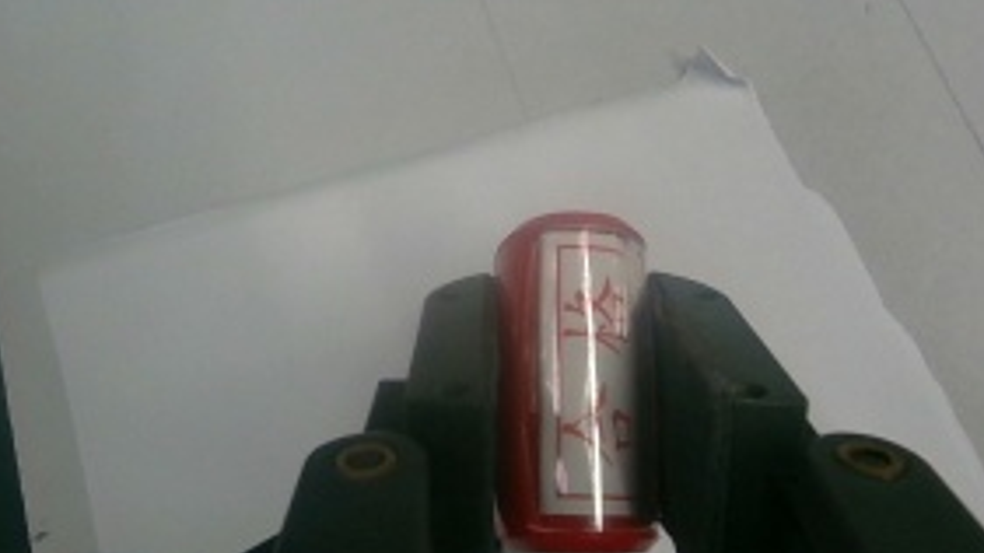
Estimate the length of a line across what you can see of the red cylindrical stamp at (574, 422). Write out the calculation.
True size ~ 4.1 cm
Endpoints: (569, 214), (578, 550)
Size in the image = sqrt((578 - 569)**2 + (550 - 214)**2) = 336 px
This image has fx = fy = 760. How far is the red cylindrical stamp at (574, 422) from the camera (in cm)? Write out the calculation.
Depth = focal length * true size / size in the image = 760 * 4.1 / 336 = 9.3 cm
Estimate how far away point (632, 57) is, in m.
0.16
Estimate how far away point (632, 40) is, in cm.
16.3
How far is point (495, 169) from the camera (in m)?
0.15
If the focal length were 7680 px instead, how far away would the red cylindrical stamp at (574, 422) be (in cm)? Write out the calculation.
Depth = focal length * true size / size in the image = 7680 * 4.1 / 336 = 93.7 cm
